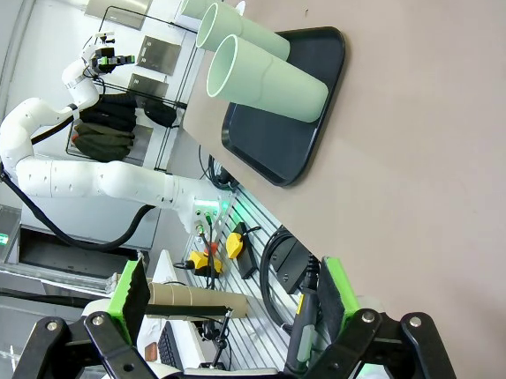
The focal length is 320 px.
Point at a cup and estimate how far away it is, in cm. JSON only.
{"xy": [245, 75], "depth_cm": 37.1}
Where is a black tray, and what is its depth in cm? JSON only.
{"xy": [273, 143], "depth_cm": 55.0}
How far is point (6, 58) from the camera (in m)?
3.267
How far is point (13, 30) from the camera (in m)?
3.166
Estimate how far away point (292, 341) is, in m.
0.526
